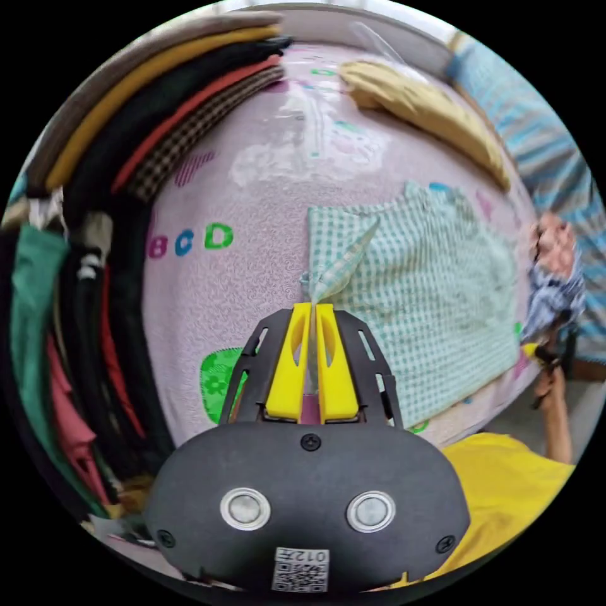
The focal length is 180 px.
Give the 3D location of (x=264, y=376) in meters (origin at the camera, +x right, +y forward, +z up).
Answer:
(-0.018, 0.074, -0.030)

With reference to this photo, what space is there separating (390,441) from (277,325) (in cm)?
8.0

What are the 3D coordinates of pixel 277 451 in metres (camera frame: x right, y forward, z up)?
(-0.009, 0.044, -0.044)

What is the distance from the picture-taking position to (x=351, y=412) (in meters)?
0.06

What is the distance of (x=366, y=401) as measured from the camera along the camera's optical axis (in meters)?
0.06

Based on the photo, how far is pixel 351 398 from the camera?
6.6 centimetres

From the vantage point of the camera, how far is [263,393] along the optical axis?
0.07 m

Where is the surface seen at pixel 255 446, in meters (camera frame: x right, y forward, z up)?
(-0.016, 0.045, -0.043)

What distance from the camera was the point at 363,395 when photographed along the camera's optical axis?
6.7 cm

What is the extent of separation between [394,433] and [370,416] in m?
0.01

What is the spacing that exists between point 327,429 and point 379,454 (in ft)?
0.06

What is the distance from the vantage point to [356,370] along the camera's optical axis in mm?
77

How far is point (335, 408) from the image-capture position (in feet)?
0.21

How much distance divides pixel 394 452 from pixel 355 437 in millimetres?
15

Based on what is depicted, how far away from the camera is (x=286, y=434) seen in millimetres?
48

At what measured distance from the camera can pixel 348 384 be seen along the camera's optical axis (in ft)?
0.24
